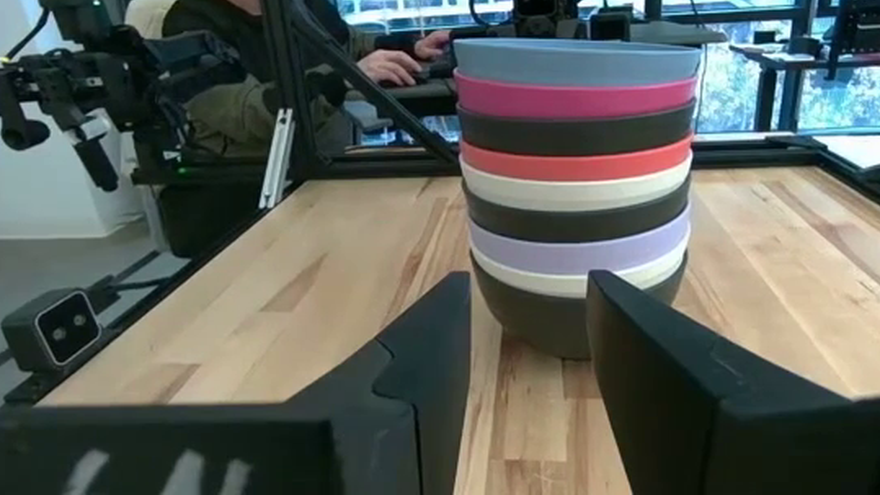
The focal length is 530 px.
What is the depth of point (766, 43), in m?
2.65
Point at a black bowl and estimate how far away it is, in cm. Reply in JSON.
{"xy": [546, 321], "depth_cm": 33.0}
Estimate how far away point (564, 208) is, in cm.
29.1
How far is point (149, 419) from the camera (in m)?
0.04
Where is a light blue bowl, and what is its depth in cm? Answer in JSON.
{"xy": [549, 62], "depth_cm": 26.9}
